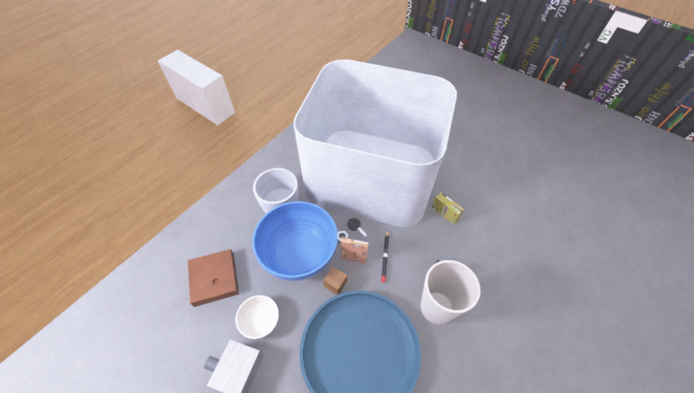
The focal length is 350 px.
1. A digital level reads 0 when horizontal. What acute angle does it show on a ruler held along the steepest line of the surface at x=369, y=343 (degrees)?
0
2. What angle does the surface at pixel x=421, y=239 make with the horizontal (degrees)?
0
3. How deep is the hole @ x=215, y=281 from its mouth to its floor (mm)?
4
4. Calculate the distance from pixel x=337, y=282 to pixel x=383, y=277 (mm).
79
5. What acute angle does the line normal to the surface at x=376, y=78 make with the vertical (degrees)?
90
